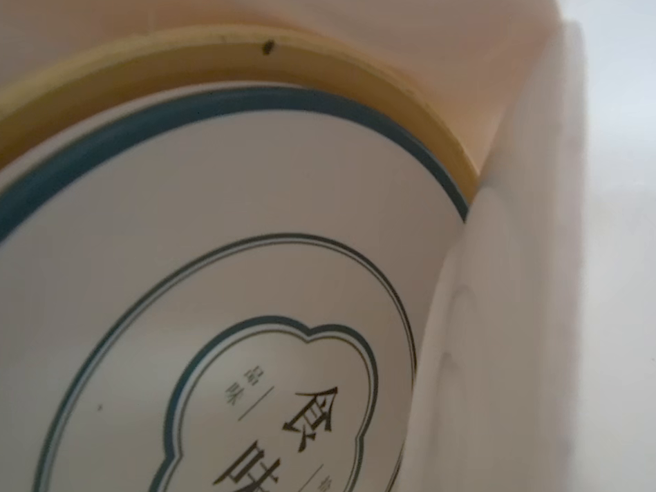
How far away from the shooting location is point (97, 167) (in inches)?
3.48

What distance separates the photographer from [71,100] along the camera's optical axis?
3.44 inches

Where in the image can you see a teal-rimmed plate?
(47, 385)

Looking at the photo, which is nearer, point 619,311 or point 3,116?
point 3,116

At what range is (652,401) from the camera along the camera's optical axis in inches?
5.70

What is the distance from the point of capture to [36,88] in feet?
0.279

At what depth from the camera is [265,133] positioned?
3.91 inches

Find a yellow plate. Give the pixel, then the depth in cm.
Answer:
[190, 62], 9.3 cm

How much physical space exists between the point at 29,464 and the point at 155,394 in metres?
0.022

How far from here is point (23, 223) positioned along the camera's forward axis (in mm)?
86

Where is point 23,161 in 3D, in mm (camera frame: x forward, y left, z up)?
(86, 47, 12)

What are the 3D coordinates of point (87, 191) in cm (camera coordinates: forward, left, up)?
(8.9, 3.9, 0.8)

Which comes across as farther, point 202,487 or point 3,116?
point 202,487

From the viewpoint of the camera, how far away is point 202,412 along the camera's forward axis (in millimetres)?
109

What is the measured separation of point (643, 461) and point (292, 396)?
0.133 metres

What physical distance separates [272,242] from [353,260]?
2.2cm

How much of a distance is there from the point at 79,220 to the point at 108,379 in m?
0.029

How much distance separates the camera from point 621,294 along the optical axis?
0.493 feet
